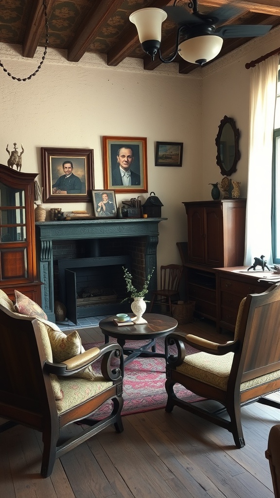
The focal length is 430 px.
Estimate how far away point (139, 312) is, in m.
4.094
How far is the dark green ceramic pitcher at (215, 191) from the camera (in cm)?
598.4
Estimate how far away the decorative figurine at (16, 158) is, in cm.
542.2
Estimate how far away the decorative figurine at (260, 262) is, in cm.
482.0
